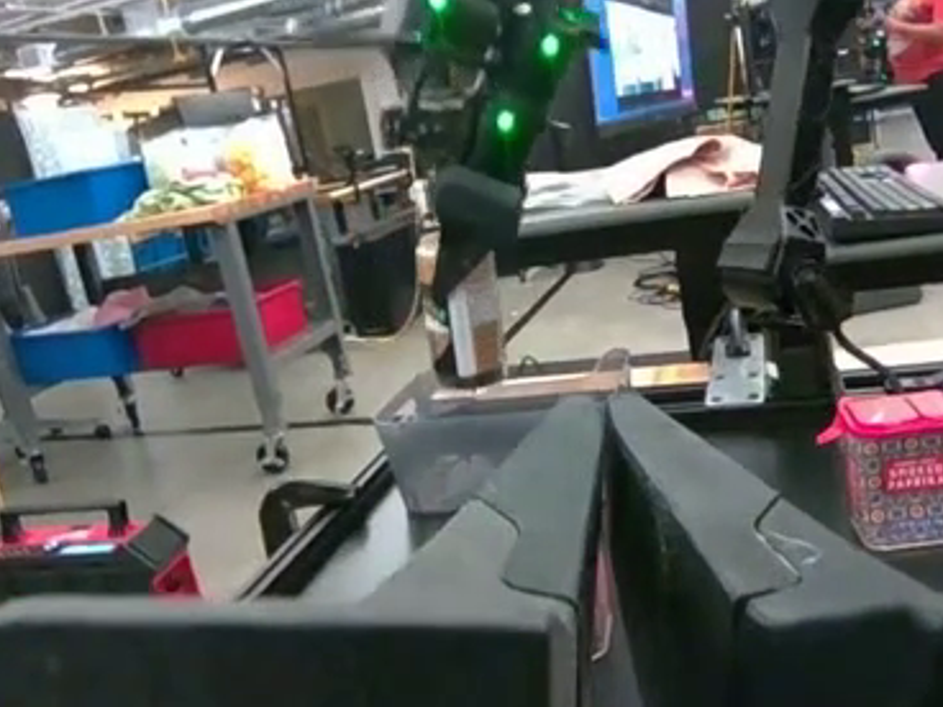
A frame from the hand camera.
which direction should the robot hand go, and how much, to face the small red tin at [903, 431] straight on

right 20.8 cm, then down 19.0 cm

Along the approach axis only, how far from the fingertips to the small red tin at [903, 431]?

32.6 cm

